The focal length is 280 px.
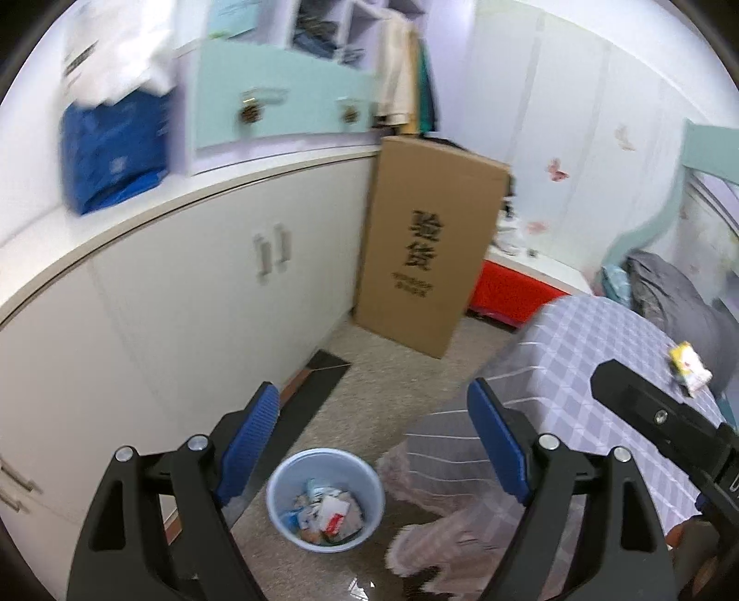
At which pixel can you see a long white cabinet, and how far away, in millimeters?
[185, 300], 429 millimeters

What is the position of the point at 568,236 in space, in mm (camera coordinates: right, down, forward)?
(1131, -419, 1305)

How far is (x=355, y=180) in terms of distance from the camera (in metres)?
0.847

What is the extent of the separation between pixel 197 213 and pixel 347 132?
2.199 feet

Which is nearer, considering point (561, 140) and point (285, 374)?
point (285, 374)

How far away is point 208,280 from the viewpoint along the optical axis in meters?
0.468

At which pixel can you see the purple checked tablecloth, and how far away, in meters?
(601, 333), 0.327 meters

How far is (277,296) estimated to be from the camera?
0.712 m

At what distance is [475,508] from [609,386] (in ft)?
0.688

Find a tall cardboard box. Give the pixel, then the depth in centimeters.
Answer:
[430, 249], 98.7 centimeters

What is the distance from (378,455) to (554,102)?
71.45 inches

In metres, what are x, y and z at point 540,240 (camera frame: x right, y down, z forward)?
(0.974, -0.398, 1.402)

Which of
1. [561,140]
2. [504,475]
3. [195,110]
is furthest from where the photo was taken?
[561,140]

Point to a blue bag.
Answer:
[116, 148]

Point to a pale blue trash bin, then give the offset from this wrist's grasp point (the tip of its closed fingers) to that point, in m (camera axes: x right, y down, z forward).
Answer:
(278,481), offset (-0.207, 0.347, 0.393)

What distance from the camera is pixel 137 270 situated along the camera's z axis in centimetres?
31.2

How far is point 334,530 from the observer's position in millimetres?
576

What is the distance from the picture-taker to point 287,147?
0.643 m

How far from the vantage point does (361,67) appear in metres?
0.786

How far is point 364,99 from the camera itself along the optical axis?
2.628 ft

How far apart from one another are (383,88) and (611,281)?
149.6 centimetres

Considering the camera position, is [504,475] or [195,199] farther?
[195,199]
